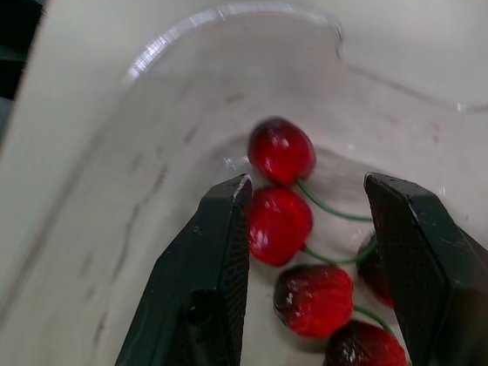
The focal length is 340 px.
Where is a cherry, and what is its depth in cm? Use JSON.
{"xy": [281, 152], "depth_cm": 14.8}
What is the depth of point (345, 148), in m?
0.166
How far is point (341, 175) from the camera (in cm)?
16.2
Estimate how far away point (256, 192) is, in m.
0.154
